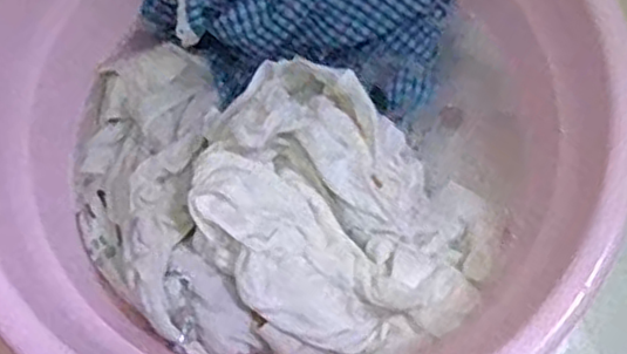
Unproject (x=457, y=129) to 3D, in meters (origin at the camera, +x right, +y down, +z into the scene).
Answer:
(0.118, -0.039, 0.645)

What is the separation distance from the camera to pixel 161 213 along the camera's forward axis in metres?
0.579

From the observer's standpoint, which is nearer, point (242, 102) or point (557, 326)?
point (557, 326)

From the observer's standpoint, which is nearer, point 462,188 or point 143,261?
point 143,261

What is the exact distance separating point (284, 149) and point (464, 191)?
0.147 metres

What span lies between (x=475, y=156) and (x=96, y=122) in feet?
1.024

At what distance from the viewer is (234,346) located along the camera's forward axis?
593 mm

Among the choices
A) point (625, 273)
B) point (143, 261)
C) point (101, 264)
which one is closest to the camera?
point (143, 261)

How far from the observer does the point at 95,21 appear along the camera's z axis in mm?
639

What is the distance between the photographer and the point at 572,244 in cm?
50.9

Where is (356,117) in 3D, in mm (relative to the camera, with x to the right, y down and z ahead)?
(33, -45, 605)

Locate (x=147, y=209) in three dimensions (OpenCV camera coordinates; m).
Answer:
(-0.118, 0.023, 0.572)

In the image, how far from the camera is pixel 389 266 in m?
0.576

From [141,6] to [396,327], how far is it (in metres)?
0.337

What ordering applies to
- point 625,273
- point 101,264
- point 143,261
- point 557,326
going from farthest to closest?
point 625,273 > point 101,264 > point 143,261 > point 557,326

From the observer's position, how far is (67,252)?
2.044ft

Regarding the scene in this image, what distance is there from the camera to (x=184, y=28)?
24.60 inches

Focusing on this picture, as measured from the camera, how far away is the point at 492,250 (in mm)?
605

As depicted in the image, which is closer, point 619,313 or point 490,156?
point 490,156

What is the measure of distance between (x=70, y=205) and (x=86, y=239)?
3.7 centimetres

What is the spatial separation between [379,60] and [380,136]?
0.217 feet

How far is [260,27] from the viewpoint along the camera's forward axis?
616 mm
